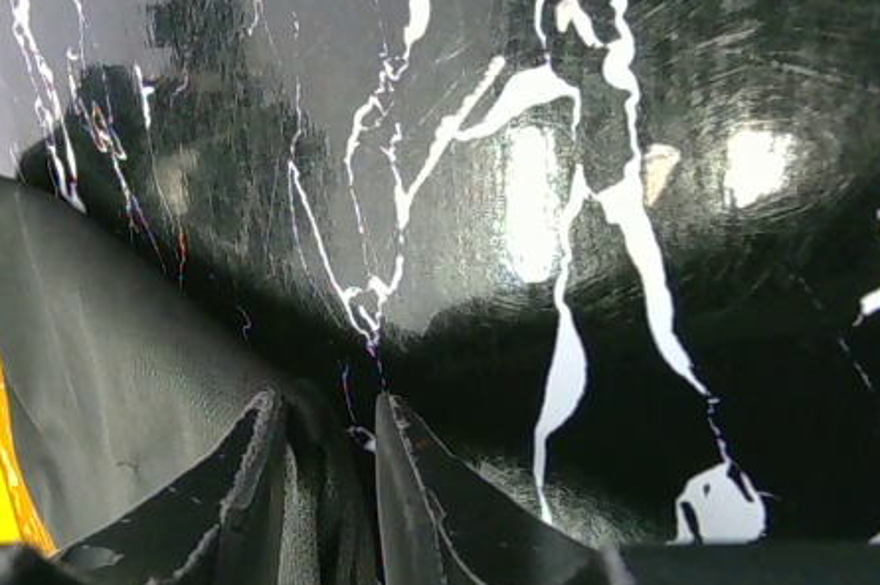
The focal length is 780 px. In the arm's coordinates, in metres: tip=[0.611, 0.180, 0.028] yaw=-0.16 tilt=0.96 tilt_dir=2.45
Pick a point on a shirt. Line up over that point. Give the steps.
Shirt: at (76, 338)
Going straight down, the gripper lands at: (380, 383)
Offset right in the image ~ -0.125 m
Offset up in the image ~ -0.034 m (measured parallel to the ground, though from here the point appears above the landing spot)
Image right, in the arm's axes = (cos(yaw), sin(yaw)) = (cos(-0.16), sin(-0.16)) = (0.987, -0.159)
Image up, in the arm's axes = (-sin(yaw), cos(yaw)) = (0.159, 0.987)
Move = offset right * image right + offset up * image up = -0.125 * (0.987, -0.159) + (-0.034) * (0.159, 0.987) = (-0.129, -0.014) m
Target = tip + move = (0.611, 0.180) + (-0.129, -0.014) = (0.482, 0.166) m
Length of the move = sqrt((-0.129)**2 + (-0.014)**2) = 0.130 m
Lined up before moving (within 0.02 m)? 0.130 >= 0.02, so no
